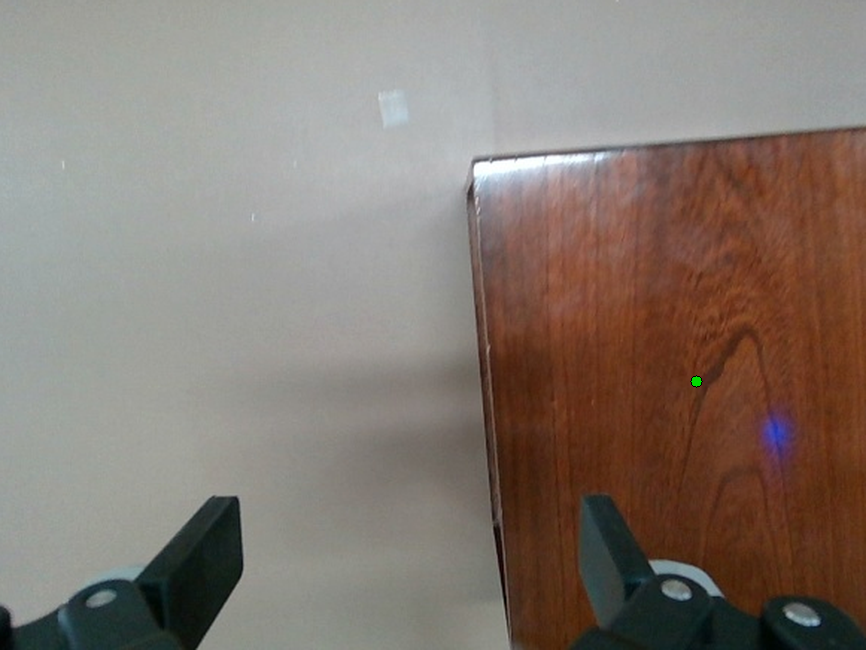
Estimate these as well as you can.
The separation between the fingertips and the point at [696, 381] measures 24.8 centimetres.
